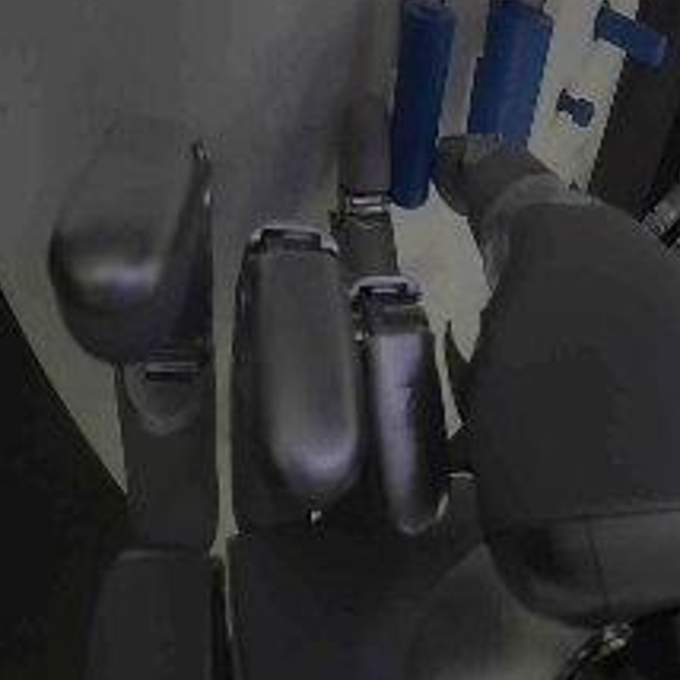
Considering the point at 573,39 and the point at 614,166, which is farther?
the point at 614,166

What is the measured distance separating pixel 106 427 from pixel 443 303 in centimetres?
17.4

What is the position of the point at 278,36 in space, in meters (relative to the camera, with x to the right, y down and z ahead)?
(-0.019, -0.063, 0.102)

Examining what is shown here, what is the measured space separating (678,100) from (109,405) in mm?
716

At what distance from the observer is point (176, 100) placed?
0.096 m

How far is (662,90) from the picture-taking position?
0.360 m

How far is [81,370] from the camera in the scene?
0.383ft

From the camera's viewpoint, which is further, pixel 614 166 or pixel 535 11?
pixel 614 166

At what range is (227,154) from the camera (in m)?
0.113

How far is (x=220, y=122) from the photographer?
0.106 m

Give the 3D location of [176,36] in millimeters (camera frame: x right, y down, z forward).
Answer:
(-41, -54, 87)

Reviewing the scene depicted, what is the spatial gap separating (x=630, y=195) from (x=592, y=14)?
36.1 cm

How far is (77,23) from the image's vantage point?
7.3 cm

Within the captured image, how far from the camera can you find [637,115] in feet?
1.089

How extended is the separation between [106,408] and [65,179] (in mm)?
61

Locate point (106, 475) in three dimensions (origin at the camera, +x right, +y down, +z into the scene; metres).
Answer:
(-0.085, 0.041, 0.147)

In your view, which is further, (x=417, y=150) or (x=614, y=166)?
(x=614, y=166)

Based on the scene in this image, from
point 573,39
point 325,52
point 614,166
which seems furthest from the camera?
point 614,166

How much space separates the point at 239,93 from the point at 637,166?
51.9cm

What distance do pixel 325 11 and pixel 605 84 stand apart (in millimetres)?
244

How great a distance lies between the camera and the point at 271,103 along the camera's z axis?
112mm

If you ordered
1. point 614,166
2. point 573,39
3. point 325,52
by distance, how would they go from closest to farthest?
point 325,52 → point 573,39 → point 614,166

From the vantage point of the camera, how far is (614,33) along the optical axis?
0.175 meters
